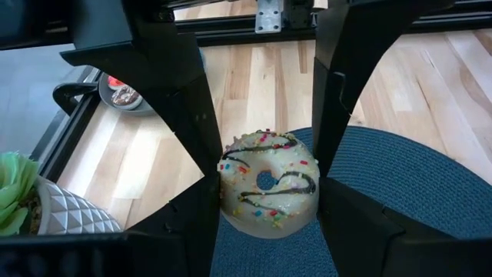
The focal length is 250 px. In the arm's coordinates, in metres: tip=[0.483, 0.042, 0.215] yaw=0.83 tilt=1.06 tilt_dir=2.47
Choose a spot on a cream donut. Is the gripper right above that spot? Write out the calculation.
Cream donut: pixel (267, 212)
Spot straight below the gripper: (270, 184)
Gap right in the picture ≈ -0.002 m
Gap up in the picture ≈ -0.017 m
Picture right, in the arm's axes = (cos(yaw), sin(yaw)) = (cos(0.83), sin(0.83)) = (0.675, 0.738)
Picture up, in the arm's axes = (-sin(yaw), cos(yaw)) = (-0.738, 0.675)
Move = gap right · picture right + gap up · picture up = -0.002 · (0.675, 0.738) + (-0.017) · (-0.738, 0.675) = (0.011, -0.013) m
Goal = tip + move = (0.483, 0.042) + (0.011, -0.013) = (0.494, 0.029) m
Length of the move = √(0.011² + (-0.013)²) = 0.017 m
Lined up (within 0.02 m)? 0.017 < 0.02, so yes
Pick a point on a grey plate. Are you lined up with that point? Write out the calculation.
Grey plate: pixel (142, 111)
Spot straight below the gripper: (270, 184)
Gap right in the picture ≈ -0.198 m
Gap up in the picture ≈ 0.237 m
Picture right, in the arm's axes = (cos(yaw), sin(yaw)) = (cos(0.83), sin(0.83)) = (0.675, 0.738)
Picture up, in the arm's axes = (-sin(yaw), cos(yaw)) = (-0.738, 0.675)
Move = gap right · picture right + gap up · picture up = -0.198 · (0.675, 0.738) + 0.237 · (-0.738, 0.675) = (-0.309, 0.014) m
Goal = tip + move = (0.483, 0.042) + (-0.309, 0.014) = (0.174, 0.056) m
Length of the move = √((-0.309)² + 0.014²) = 0.309 m
Lined up (within 0.02 m)? 0.309 ≥ 0.02, so no
